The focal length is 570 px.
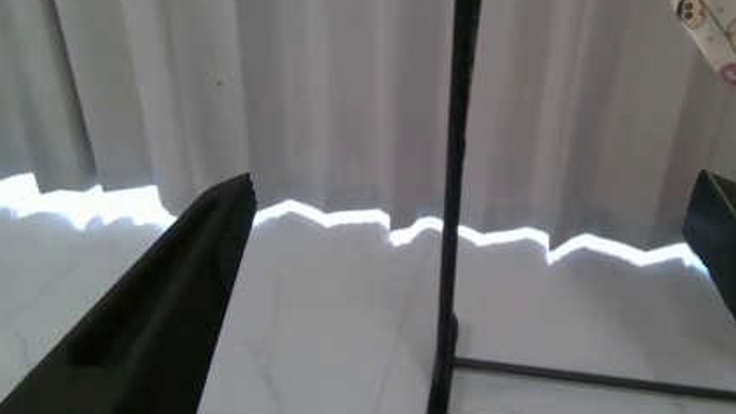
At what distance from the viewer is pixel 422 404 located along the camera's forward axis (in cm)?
104.4

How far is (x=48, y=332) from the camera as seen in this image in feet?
3.96

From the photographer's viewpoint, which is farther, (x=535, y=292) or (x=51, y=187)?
(x=51, y=187)

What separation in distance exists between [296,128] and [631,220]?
87.7cm

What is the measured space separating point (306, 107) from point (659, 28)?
0.82 meters

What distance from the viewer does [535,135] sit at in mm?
1337

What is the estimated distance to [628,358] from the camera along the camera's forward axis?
1121mm

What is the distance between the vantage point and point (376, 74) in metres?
1.35

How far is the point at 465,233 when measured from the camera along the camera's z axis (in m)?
1.48

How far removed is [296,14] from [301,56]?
96 millimetres

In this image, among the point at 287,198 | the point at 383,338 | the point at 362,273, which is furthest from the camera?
the point at 287,198

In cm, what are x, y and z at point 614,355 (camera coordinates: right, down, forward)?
(51.1, 30.9, 113.1)

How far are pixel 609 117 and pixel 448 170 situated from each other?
0.68 m

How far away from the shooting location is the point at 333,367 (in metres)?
1.12

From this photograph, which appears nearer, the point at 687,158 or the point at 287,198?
the point at 687,158

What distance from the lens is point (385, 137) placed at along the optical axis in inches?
55.27

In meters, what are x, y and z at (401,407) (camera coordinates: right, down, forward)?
(0.063, 0.367, 1.038)

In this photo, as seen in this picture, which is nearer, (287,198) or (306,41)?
(306,41)

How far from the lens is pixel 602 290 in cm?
129.5

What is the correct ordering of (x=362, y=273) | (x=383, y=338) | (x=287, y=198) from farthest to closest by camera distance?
(x=287, y=198)
(x=362, y=273)
(x=383, y=338)

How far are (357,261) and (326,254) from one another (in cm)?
8.1

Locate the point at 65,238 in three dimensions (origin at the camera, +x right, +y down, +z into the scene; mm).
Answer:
(-729, 76, 1457)

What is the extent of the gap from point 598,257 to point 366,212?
617mm
